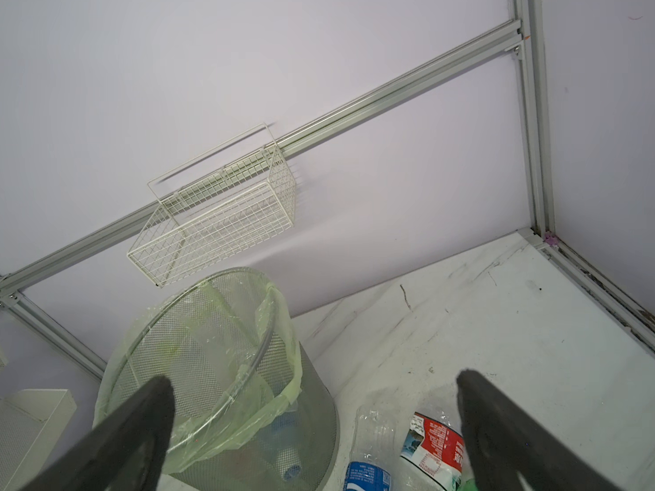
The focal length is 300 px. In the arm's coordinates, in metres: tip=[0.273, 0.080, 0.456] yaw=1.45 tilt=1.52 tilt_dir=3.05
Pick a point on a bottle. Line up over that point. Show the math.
Bottle: at (370, 473)
Where the gripper would land: below the picture
Offset right in the picture ≈ -0.104 m
Offset up in the picture ≈ 0.131 m
Picture right, in the arm's axes = (cos(yaw), sin(yaw)) = (cos(1.45), sin(1.45)) = (0.121, 0.993)
Picture up, in the arm's axes = (-sin(yaw), cos(yaw)) = (-0.993, 0.121)
Move = offset right · picture right + offset up · picture up = -0.104 · (0.121, 0.993) + 0.131 · (-0.993, 0.121) = (-0.143, -0.087) m
New position = tip + move = (0.273, 0.080) + (-0.143, -0.087) = (0.130, -0.007) m
Length of the move = √((-0.143)² + (-0.087)²) = 0.167 m
Lined up before moving (within 0.02 m)? 0.167 ≥ 0.02, so no
